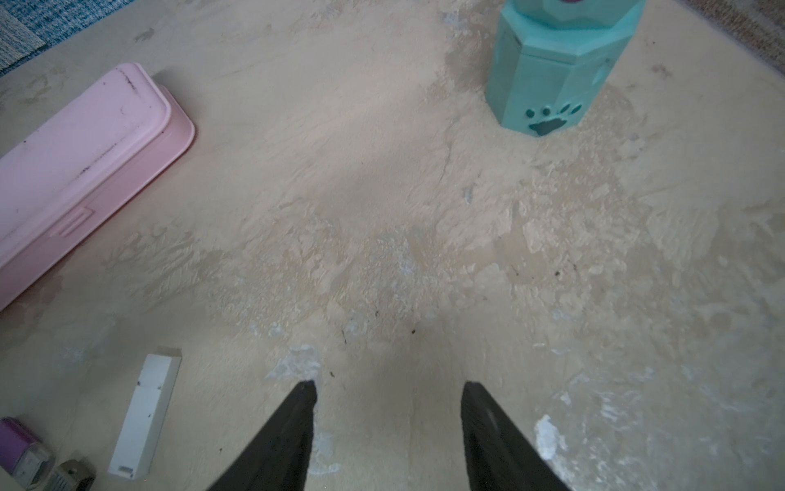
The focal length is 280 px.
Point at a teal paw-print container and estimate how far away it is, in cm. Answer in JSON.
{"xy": [552, 65], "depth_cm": 13.0}
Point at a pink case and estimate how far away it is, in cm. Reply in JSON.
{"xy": [107, 144], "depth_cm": 19.3}
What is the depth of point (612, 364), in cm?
12.8
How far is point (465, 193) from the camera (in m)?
0.167
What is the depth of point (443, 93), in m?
0.194
